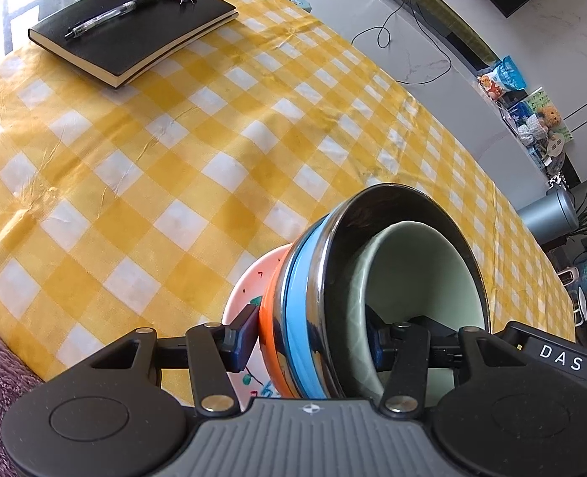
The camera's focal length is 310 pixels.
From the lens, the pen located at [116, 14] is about 20 cm away.
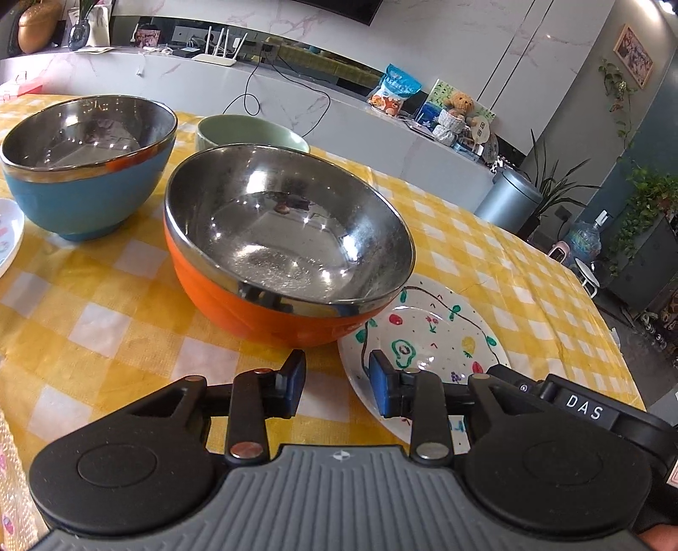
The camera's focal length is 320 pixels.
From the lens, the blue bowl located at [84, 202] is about 12 cm away.
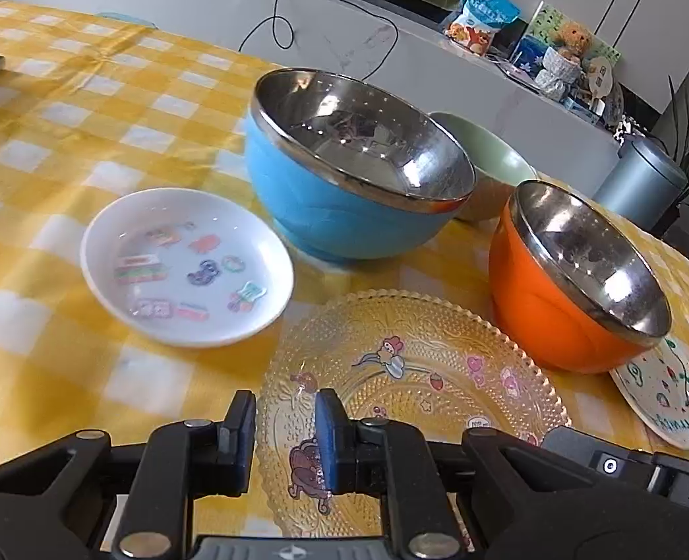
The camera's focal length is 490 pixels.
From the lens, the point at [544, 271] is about 22 cm away.
